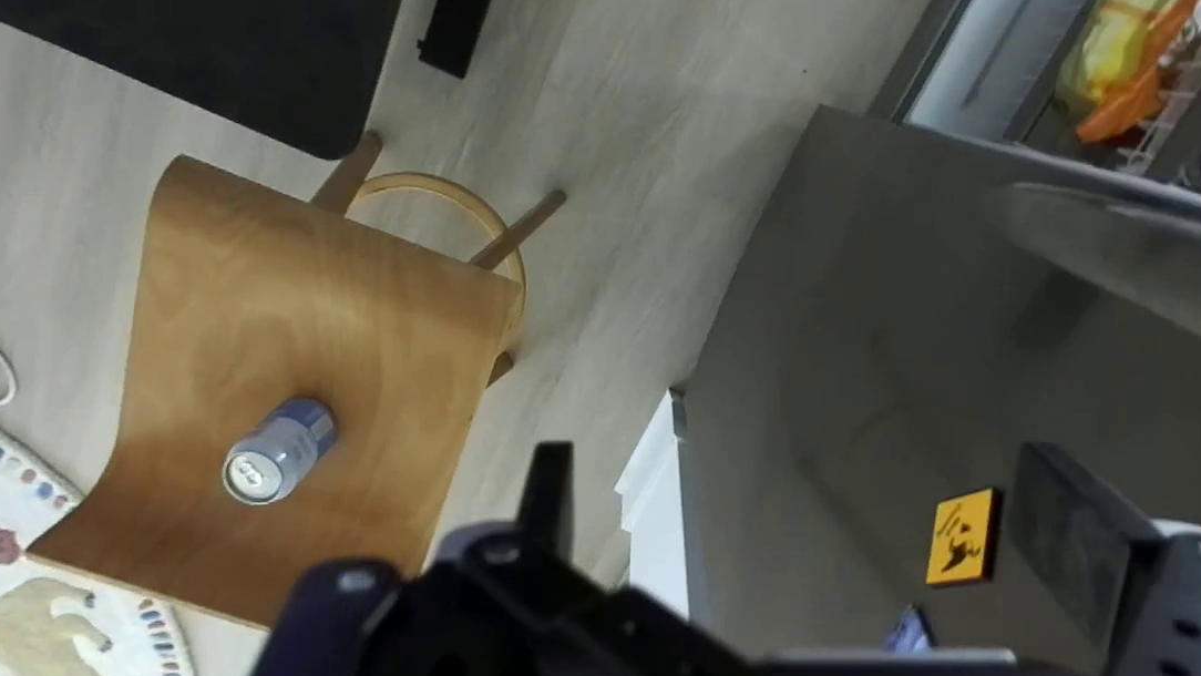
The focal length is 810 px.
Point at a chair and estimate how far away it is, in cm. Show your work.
Position in the image: (397, 292)
Edge pixels: (133, 317), (467, 435)
Span in pixels = sqrt((467 - 133)^2 + (435 - 317)^2) = 354 px
Actual span ≈ 35.3 cm
Distance = focal length * actual span / span in pixels = 810 * 35.3 / 354 = 80.8 cm
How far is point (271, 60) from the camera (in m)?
0.59
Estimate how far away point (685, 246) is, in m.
1.47
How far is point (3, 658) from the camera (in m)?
1.89
